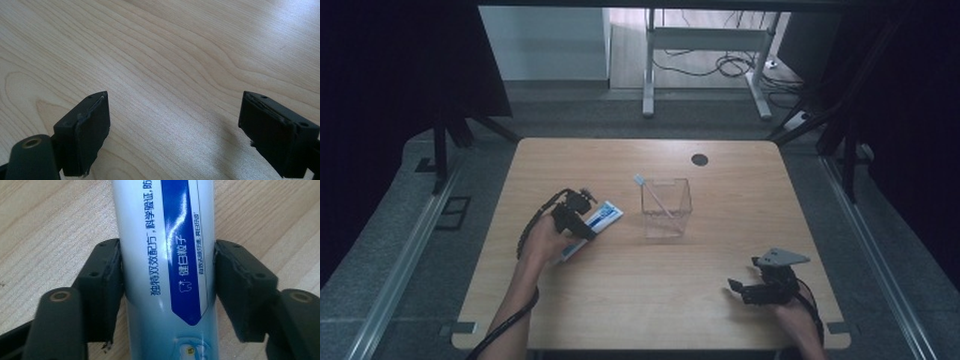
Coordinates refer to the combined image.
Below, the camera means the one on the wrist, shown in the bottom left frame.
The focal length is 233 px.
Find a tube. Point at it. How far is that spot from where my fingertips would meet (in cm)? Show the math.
Where the fingertips would meet: at (174, 265), depth ≈ 11.2 cm
Tube: at (162, 208), depth ≈ 7.6 cm
Forward = object depth − fingertip depth = 7.6 − 11.2 = -3.6 cm
Right of the fingertips ≈ -0.7 cm
Down from the fingertips ≈ -1.9 cm
Distance = √(forward² + right² + down²) = √((-3.6)² + (-0.7)² + (-1.9)²) = 4.1 cm
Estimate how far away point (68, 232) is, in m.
0.11
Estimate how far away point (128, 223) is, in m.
0.08
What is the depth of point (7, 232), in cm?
11.3
